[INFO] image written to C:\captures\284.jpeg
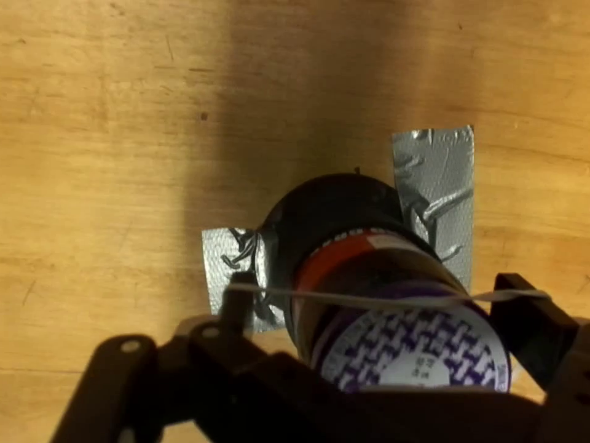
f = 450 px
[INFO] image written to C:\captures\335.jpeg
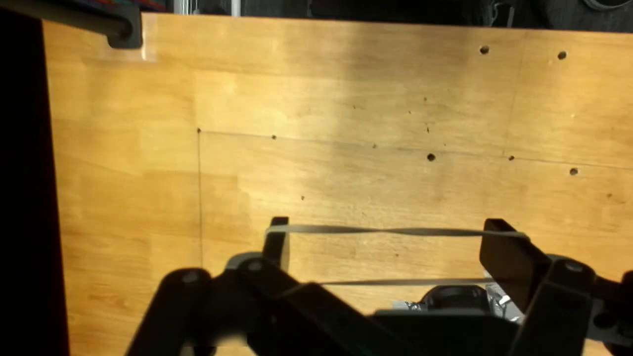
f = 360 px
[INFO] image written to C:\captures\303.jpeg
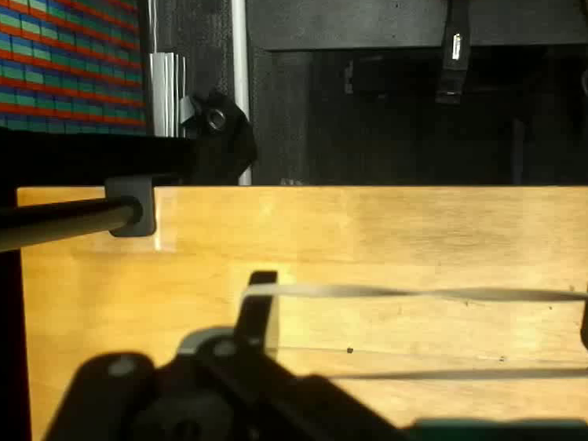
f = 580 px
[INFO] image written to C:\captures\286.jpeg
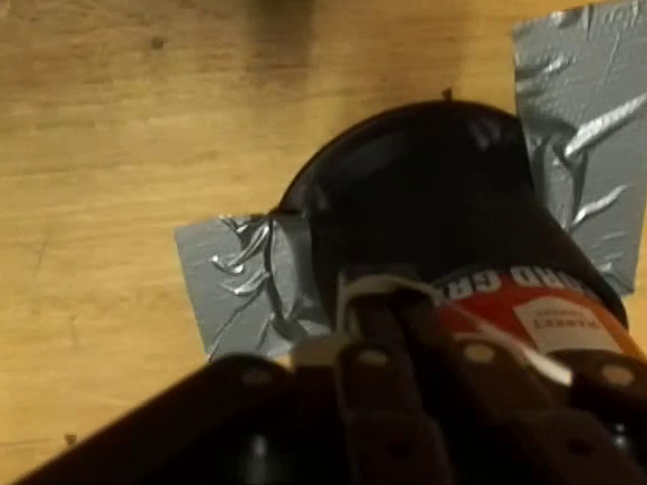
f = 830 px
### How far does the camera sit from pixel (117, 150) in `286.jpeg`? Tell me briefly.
Approximately 25.6 centimetres.

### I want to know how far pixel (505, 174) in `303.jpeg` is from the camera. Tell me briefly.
About 124.1 centimetres.

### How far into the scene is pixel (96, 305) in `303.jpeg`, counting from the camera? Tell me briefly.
Approximately 55.9 centimetres.

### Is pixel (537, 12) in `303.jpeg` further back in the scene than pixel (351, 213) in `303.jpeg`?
yes

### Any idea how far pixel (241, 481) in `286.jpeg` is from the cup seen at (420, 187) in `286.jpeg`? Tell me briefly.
Roughly 15.0 centimetres in a straight line.

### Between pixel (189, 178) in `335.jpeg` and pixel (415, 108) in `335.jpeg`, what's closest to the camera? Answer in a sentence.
Pixel (415, 108) in `335.jpeg` is in front.

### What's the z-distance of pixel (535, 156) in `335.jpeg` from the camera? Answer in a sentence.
The camera is 41.6 centimetres from pixel (535, 156) in `335.jpeg`.

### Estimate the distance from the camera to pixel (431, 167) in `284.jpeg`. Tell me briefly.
Roughly 26.7 centimetres.

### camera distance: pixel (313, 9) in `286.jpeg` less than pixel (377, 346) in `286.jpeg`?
no

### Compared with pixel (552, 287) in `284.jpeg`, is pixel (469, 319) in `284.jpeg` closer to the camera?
yes

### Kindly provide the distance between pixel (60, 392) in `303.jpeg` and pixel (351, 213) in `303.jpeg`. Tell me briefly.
Roughly 34.4 centimetres in a straight line.

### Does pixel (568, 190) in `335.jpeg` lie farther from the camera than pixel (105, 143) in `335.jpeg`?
no

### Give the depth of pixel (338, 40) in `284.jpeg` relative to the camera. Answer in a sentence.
Pixel (338, 40) in `284.jpeg` sits about 24.5 centimetres away.

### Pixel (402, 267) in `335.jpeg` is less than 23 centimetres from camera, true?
no

